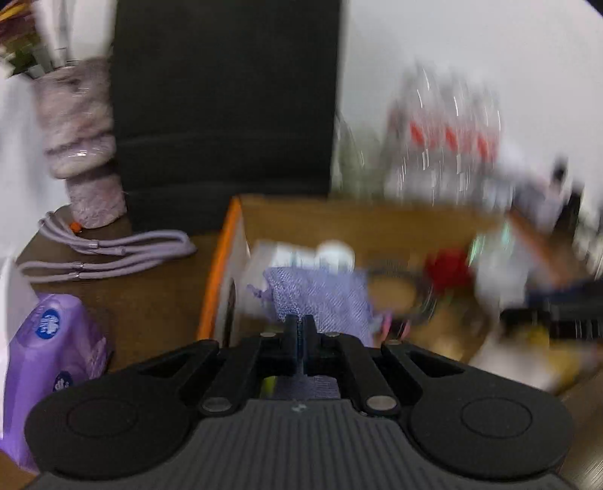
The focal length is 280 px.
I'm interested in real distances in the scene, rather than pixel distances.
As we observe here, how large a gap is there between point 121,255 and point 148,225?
0.052 m

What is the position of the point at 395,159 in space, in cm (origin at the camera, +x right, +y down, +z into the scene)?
(13.6, -13.5, 37.5)

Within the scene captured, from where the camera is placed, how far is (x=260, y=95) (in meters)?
0.246

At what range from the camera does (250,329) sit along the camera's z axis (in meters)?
0.217

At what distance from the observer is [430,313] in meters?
0.238

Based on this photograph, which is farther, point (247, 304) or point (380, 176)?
point (380, 176)

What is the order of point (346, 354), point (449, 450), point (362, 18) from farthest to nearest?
point (362, 18) → point (346, 354) → point (449, 450)

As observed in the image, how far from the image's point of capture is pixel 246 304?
0.209m

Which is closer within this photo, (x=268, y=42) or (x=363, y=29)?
(x=268, y=42)

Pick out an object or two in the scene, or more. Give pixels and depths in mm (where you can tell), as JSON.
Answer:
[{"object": "vase", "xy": [82, 150], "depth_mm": 247}, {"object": "purple tissue pack", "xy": [48, 346]}, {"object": "tall black block", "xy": [226, 93], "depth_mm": 240}, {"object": "purple woven cloth pouch", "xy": [320, 298], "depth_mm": 196}, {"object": "purple cord", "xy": [109, 252]}]

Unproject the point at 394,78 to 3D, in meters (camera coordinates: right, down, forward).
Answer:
(0.133, -0.249, 0.332)

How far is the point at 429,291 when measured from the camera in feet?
0.825

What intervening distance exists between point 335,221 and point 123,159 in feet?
0.804

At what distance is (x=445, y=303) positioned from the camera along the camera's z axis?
0.257 metres

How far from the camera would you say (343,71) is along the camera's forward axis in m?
0.324

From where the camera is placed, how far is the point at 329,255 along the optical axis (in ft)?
0.924

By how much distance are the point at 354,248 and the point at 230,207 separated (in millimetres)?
148

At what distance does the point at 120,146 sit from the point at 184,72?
0.353 feet
